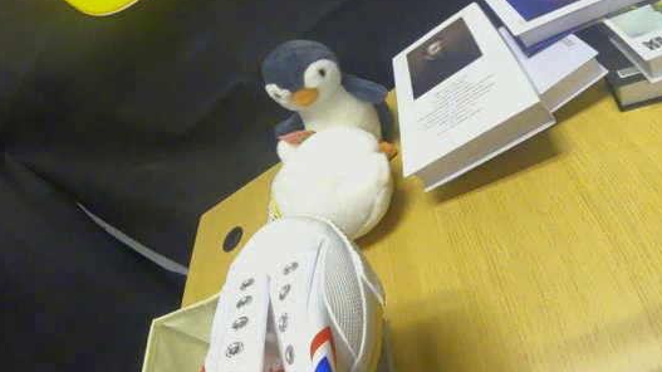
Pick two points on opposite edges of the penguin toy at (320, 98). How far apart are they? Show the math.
True size ≈ 14.7 cm
Edges: (273, 100), (385, 97)
Size in the image = √((385 - 273)² + (100 - 97)²) = 112 px
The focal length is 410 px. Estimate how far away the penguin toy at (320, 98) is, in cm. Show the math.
Distance = focal length × true size / size in the image = 410 × 14.7 / 112 = 53.8 cm
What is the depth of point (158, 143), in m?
0.827
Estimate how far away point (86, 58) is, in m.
0.653
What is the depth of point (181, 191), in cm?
93.4
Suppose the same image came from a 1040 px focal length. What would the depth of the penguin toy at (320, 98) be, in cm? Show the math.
Distance = focal length × true size / size in the image = 1040 × 14.7 / 112 = 136.5 cm
